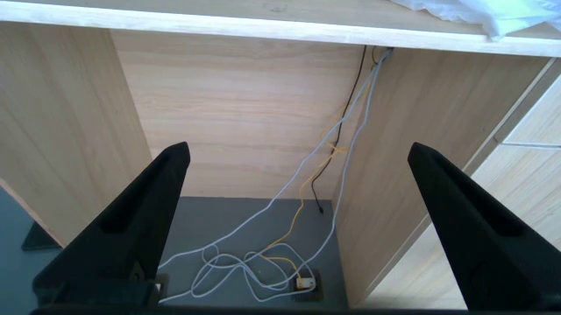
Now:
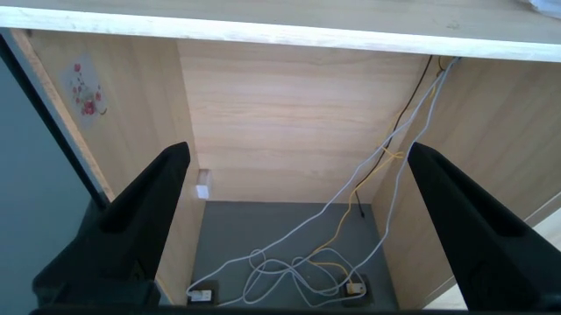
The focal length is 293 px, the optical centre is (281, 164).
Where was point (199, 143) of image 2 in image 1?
[149, 138]
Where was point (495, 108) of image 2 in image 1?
[413, 99]
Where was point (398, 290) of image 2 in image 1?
[347, 285]
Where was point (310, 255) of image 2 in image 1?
[264, 249]
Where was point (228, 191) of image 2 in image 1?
[186, 185]
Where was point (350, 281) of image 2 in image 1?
[298, 275]
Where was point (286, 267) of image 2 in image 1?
[237, 261]
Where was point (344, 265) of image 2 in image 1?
[294, 260]
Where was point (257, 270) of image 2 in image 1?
[208, 265]
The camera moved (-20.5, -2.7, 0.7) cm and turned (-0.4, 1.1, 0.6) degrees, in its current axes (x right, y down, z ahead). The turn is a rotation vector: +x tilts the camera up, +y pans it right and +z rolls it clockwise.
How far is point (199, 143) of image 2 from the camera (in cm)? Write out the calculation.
In image 1: (149, 138)
Lens distortion: small
Without the rotation = (149, 138) rotated by (0.4, -1.1, -0.6) degrees = (142, 137)
Parallax in x = 142 − 199 = -57 px
Pixels from centre = 142 − 281 = -139 px
Depth = (focal length × move right − pixels from centre × move ahead) ÷ parallax = (293 × (-20.5) − (-139) × 0.7) ÷ (-57) = (-6006.5 − (-97.3)) ÷ (-57) = -5909.2 ÷ (-57) = 103.7 cm
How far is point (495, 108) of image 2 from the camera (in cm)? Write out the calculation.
In image 1: (413, 99)
Lens distortion: small
Without the rotation = (413, 99) rotated by (0.4, -1.1, -0.6) degrees = (406, 96)
Parallax in x = 406 − 495 = -89 px
Pixels from centre = 406 − 281 = 125 px
Depth = (focal length × move right − pixels from centre × move ahead) ÷ parallax = (293 × (-20.5) − 125 × 0.7) ÷ (-89) = (-6006.5 − 87.5) ÷ (-89) = -6094 ÷ (-89) = 68.5 cm
